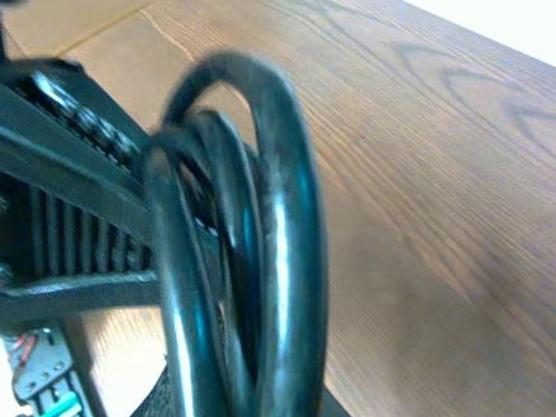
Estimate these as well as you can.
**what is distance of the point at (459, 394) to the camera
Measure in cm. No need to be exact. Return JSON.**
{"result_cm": 40}

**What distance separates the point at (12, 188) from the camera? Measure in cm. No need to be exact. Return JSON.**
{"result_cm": 10}

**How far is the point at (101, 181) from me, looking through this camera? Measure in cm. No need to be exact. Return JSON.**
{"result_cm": 9}

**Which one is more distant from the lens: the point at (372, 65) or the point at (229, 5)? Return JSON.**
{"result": "point at (229, 5)"}

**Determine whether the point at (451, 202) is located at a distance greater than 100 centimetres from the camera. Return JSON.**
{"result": false}

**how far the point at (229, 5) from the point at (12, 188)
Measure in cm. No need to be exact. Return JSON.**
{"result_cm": 83}

